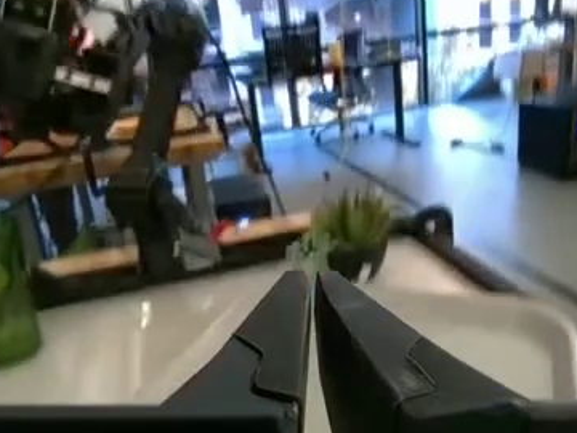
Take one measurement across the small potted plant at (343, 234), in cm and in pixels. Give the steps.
True size ≈ 7.9 cm
Edge pixels: (319, 234), (387, 234)
Size in the image = 387 − 319 = 68 px
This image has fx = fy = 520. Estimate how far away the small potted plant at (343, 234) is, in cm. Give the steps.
Distance = focal length × true size ÷ size in the image = 520 × 7.9 ÷ 68 = 60.4 cm
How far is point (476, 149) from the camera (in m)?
4.036
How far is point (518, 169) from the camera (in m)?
3.514
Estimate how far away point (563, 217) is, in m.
2.704
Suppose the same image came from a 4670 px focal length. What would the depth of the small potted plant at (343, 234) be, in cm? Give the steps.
Distance = focal length × true size ÷ size in the image = 4670 × 7.9 ÷ 68 = 542.5 cm
